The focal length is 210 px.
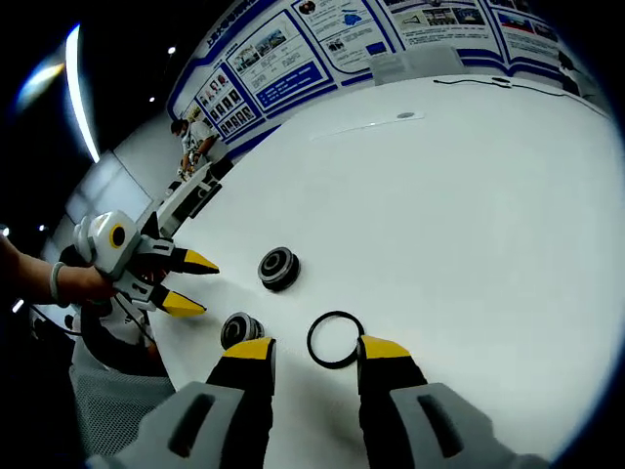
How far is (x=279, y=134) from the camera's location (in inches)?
30.76

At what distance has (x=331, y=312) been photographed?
155 millimetres

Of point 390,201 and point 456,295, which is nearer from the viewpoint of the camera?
point 456,295

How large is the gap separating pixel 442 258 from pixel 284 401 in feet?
0.533

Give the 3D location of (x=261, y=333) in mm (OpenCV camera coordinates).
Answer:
(-49, 81, 167)

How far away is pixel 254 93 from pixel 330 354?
2.897 meters

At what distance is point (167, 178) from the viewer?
10.473 feet

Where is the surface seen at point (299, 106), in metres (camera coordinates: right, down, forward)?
(-0.205, -1.621, 2.087)

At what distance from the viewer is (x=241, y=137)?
9.194 ft

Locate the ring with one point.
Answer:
[334,339]

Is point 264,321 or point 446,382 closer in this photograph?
point 446,382

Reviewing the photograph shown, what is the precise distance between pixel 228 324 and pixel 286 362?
0.069m

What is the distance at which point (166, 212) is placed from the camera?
1.608 metres

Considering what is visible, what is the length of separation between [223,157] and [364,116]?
207.7 centimetres

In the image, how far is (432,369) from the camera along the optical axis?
93 millimetres

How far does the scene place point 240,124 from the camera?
8.487 feet

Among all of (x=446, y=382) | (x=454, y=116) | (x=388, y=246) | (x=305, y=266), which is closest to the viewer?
(x=446, y=382)

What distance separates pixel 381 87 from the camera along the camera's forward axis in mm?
678
